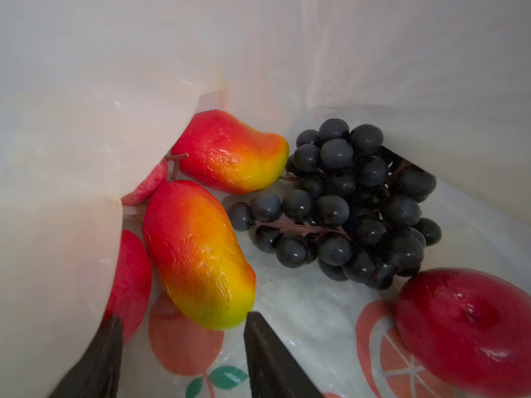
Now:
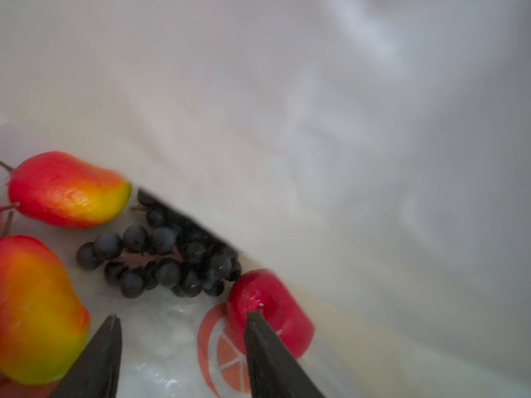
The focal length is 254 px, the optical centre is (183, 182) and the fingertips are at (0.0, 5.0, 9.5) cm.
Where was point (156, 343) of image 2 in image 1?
[309, 322]
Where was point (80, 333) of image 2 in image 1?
[252, 290]
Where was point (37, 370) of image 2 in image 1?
[216, 315]
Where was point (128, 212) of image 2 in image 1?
[276, 182]
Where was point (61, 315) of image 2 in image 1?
[237, 267]
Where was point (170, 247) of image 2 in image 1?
[343, 218]
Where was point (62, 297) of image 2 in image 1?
[235, 249]
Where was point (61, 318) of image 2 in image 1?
[237, 269]
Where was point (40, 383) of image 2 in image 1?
[218, 330]
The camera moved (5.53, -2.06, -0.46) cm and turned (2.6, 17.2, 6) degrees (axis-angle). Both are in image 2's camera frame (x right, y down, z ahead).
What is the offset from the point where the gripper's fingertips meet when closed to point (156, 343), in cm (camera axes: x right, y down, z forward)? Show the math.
Same point in image 1: (309, 322)
Lens distortion: small
Corrected for the turn = (309, 322) rotated by (-2.6, -17.2, -6) degrees = (239, 313)
Parallax in x = 239 - 156 = 83 px
Pixels from centre = 239 - 183 = 56 px
Depth = (focal length · move right - pixels from centre · move ahead) / parallax = (254 · 5.53 - 56 · (-0.46)) / 83 = (1404.62 - (-25.76)) / 83 = 1430.38 / 83 = 17.2 cm
Right of the camera ≈ -1.8 cm
Down from the camera ≈ 10.2 cm
Offset = (right, down, depth) - fingertips = (-1.8, 10.2, 17.2) - (0.0, 5.0, 9.5) = (-1.8, 5.2, 7.7) cm
Is that point where the fingertips would close? no
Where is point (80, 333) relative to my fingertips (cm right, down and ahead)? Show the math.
Same point in image 1: (252, 290)
Lens distortion: small
Corrected for the turn = (252, 290) rotated by (-2.6, -17.2, -6) degrees = (186, 295)
Parallax in x = 186 - 80 = 106 px
Pixels from centre = 186 - 183 = 3 px
Depth = (focal length · move right - pixels from centre · move ahead) / parallax = (254 · 5.53 - 3 · (-0.46)) / 106 = (1404.62 - (-1.38)) / 106 = 1406 / 106 = 13.3 cm
Right of the camera ≈ -5.3 cm
Down from the camera ≈ 7.4 cm
Offset = (right, down, depth) - fingertips = (-5.3, 7.4, 13.3) - (0.0, 5.0, 9.5) = (-5.3, 2.4, 3.8) cm
Is that point where the fingertips would close? no
